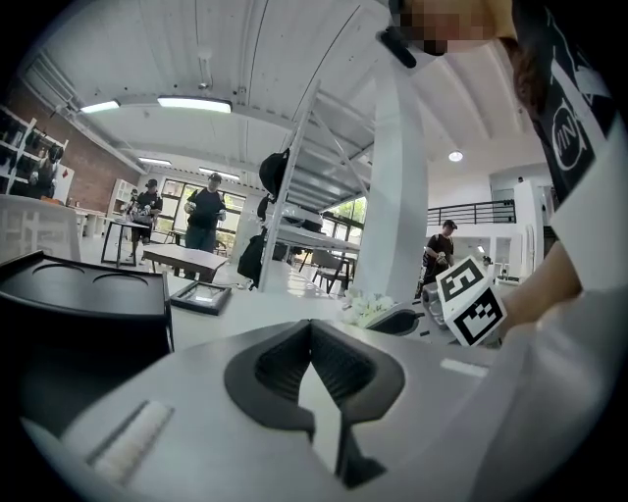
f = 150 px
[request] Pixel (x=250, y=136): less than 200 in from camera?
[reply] Yep.
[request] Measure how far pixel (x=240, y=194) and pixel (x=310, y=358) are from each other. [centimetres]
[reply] 526.9 cm.
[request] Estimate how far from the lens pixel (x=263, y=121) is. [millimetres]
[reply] 1815 mm.
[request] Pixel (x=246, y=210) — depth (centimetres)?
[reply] 462.3 cm.
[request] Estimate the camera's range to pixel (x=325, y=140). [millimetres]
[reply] 1114 mm.
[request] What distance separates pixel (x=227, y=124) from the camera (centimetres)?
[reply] 210.5 cm.
